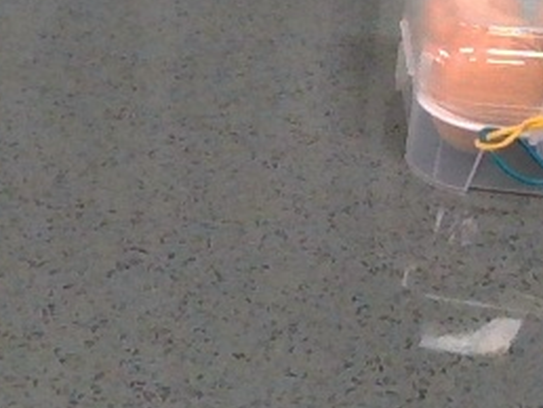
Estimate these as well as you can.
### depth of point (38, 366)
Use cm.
About 24.7 centimeters from the camera.

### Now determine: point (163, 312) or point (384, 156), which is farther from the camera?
Probably point (384, 156).

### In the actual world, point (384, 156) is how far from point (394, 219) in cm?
It comes to 4.2 centimeters.

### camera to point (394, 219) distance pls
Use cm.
Looks like 32.0 centimeters.

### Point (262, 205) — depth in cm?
It's 31.9 centimeters away.

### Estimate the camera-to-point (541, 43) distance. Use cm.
It's 31.4 centimeters away.

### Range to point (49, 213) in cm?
I'd say 30.3 centimeters.

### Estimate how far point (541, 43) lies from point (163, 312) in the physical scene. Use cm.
My estimate is 17.0 centimeters.

